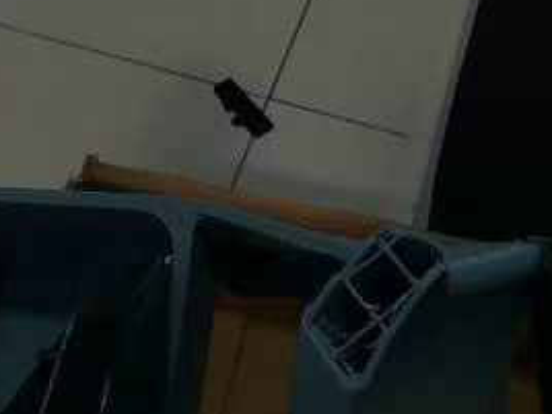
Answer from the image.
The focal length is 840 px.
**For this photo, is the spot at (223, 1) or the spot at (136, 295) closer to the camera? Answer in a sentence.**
In the depth comparison of the spot at (223, 1) and the spot at (136, 295), the closer one is the spot at (136, 295).

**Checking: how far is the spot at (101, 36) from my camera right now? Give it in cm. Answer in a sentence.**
Relative to the camera, the spot at (101, 36) sits at a depth of 91.9 centimeters.

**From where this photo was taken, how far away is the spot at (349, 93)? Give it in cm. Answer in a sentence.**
In camera coordinates, the spot at (349, 93) has a depth of 88.1 centimeters.

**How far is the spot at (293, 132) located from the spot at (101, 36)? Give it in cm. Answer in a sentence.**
The spot at (101, 36) lies at a distance from the spot at (293, 132) of about 24.6 centimeters.

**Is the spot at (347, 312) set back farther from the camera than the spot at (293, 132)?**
no

